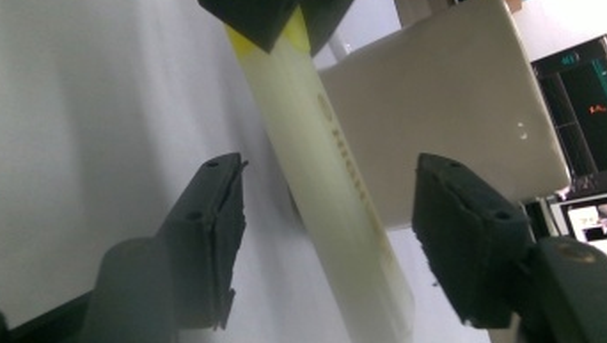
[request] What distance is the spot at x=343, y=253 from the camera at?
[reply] Close to 9.0 centimeters.
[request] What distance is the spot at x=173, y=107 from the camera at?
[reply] Close to 14.0 centimeters.
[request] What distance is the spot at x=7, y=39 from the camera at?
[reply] Close to 9.8 centimeters.
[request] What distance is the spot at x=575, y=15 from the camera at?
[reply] Close to 309.1 centimeters.
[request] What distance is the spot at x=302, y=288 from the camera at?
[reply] Close to 17.6 centimeters.
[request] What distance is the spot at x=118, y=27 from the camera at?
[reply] Close to 12.8 centimeters.
